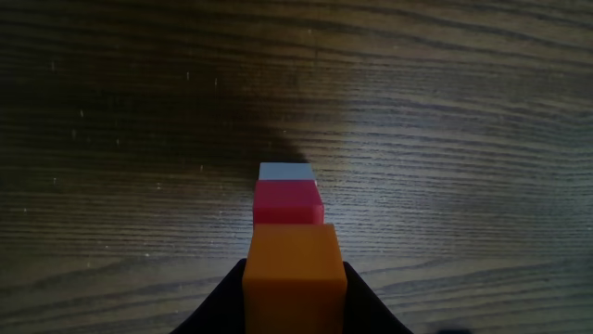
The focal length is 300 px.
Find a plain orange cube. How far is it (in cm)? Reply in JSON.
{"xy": [295, 284], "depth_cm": 7.5}
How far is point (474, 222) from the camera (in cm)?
17.4
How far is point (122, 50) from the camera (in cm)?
13.4
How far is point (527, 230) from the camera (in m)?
0.18
